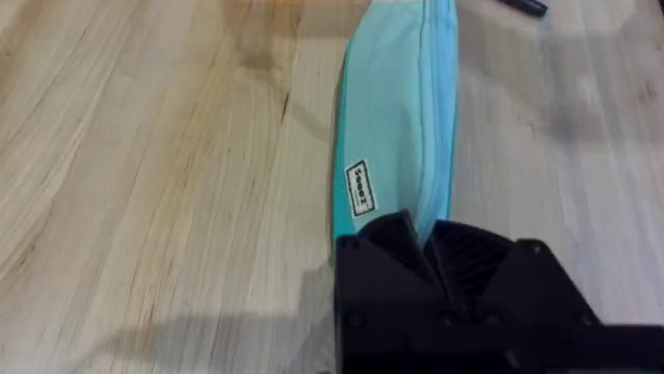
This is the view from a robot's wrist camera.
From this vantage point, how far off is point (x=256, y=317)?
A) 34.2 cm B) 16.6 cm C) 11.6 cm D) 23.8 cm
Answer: D
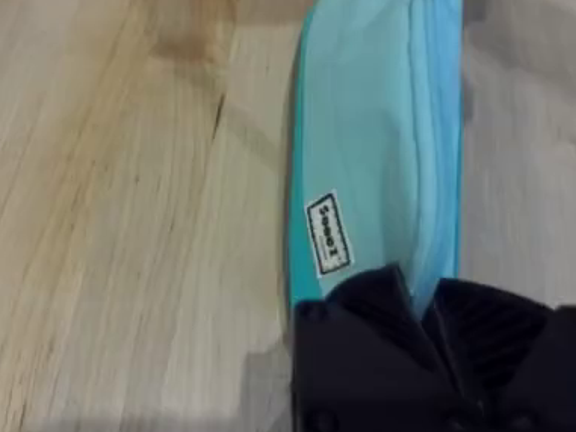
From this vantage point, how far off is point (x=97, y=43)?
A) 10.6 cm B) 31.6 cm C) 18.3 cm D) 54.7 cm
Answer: B
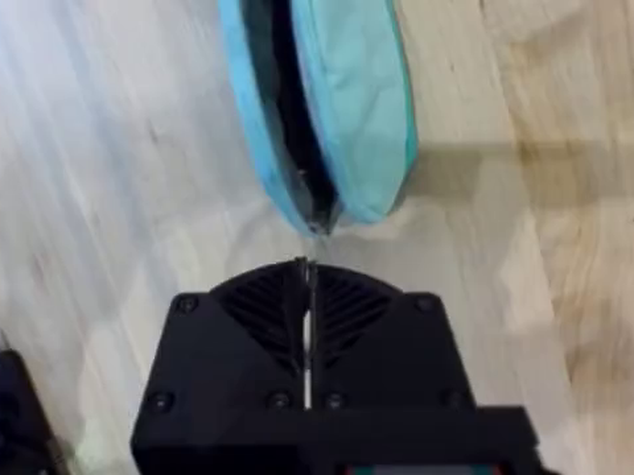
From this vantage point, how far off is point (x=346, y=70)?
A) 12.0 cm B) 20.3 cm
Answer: B
